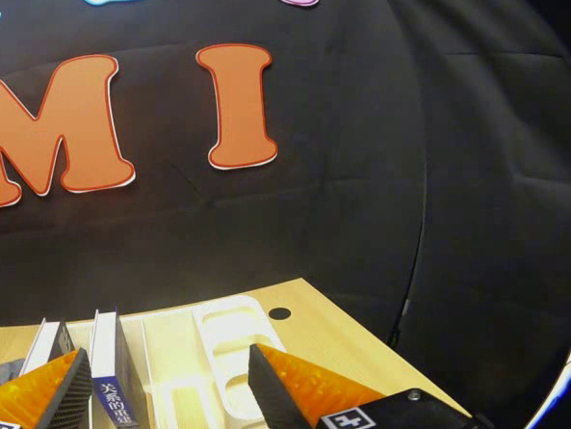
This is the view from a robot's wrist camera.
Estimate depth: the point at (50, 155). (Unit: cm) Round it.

~46 cm

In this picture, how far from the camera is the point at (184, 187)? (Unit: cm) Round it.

~63 cm

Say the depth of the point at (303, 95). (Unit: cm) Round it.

~70 cm

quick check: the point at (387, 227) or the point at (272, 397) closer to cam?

the point at (272, 397)

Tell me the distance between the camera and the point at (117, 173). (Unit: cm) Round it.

~55 cm

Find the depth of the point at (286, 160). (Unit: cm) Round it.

~73 cm

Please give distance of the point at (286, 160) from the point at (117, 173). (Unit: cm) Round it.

~39 cm

